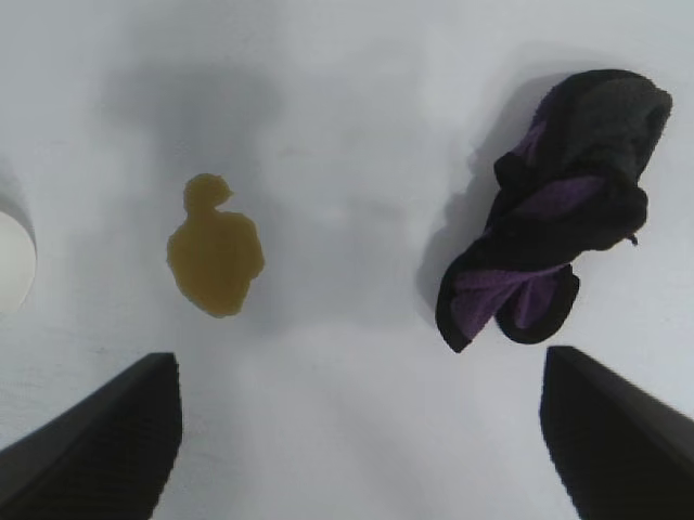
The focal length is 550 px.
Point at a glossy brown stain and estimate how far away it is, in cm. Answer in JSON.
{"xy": [215, 259], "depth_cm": 32.0}
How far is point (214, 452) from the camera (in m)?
0.313
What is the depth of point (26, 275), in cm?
34.5
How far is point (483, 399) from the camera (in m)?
0.283
